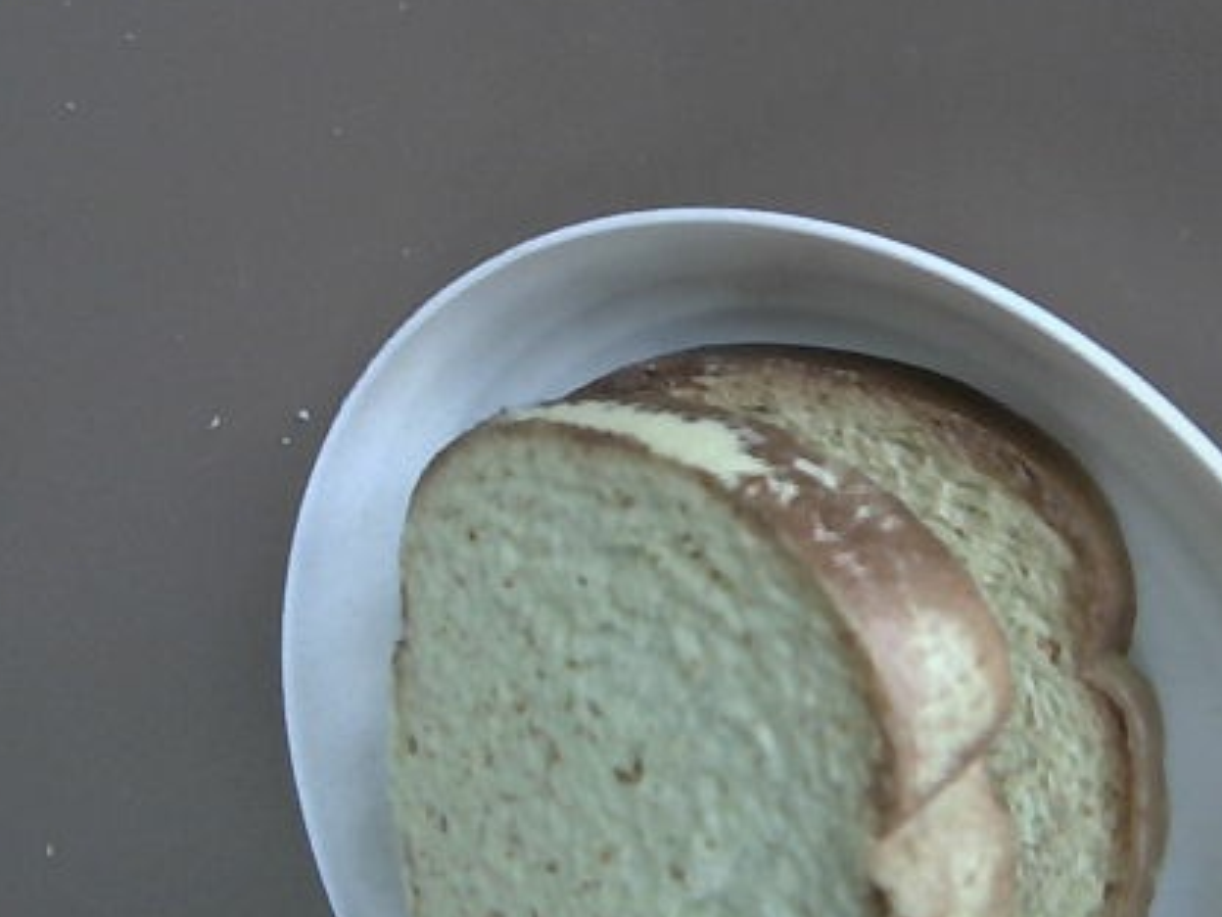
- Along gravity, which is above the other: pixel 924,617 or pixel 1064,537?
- Pixel 924,617.
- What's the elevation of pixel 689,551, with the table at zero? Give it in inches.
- 3.1 inches.
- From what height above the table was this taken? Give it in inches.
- 7.7 inches.
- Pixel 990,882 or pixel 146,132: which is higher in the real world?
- Pixel 990,882.
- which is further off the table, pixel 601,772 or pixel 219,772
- Pixel 601,772.
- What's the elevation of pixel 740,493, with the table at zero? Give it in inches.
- 3.1 inches.
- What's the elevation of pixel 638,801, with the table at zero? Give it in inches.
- 3.2 inches.
